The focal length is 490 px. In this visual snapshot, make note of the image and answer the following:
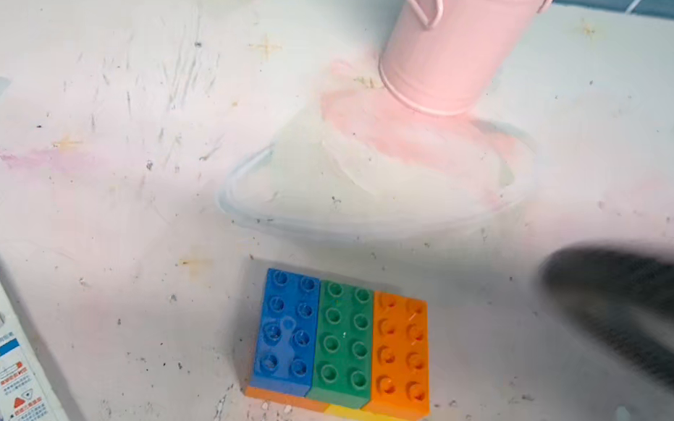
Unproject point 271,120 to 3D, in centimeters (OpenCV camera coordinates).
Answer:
(-5.8, -6.7, 40.5)

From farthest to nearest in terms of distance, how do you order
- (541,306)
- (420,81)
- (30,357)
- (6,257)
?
(420,81) → (541,306) → (6,257) → (30,357)

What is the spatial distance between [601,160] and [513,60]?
0.118 m

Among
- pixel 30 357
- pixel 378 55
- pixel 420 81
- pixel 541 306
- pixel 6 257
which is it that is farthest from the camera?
pixel 378 55

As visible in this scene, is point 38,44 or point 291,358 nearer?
point 291,358

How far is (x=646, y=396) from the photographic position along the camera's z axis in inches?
14.14

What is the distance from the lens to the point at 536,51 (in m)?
0.538

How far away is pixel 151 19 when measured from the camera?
437 mm

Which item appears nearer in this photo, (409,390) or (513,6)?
(409,390)

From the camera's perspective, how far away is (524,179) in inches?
17.30

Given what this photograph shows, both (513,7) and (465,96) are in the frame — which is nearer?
(513,7)

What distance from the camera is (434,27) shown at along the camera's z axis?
405mm

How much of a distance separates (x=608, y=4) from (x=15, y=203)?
0.632 metres

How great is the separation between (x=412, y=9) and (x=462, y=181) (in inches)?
5.06

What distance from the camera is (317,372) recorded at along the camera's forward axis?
26.3 centimetres

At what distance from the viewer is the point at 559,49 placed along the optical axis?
0.548m

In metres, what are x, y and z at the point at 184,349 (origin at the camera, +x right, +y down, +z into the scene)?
(-0.095, 0.082, 0.286)

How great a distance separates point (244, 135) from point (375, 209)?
0.379 feet

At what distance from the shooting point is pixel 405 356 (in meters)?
0.284

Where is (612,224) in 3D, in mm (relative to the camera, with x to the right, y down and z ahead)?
(202, 14, 436)

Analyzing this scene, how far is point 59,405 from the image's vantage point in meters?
0.232

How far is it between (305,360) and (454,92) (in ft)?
0.862

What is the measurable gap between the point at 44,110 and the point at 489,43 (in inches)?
13.50
